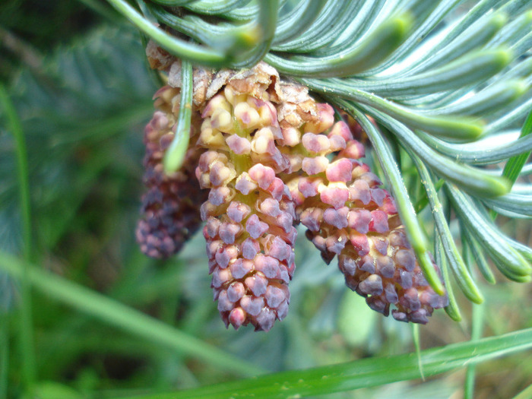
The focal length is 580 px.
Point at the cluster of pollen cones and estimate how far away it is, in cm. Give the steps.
Pixel: (273, 194)
Opposite edges: (148, 57), (429, 315)
Size in pixels = sqrt((429 - 148)^2 + (315 - 57)^2) = 381 px
Actual size ≈ 2.5 cm
Distance = focal length * actual size / size in pixels = 580 * 2.5 / 381 = 3.8 cm
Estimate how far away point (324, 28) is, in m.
0.037
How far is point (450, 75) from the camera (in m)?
0.032
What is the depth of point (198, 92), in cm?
3.8
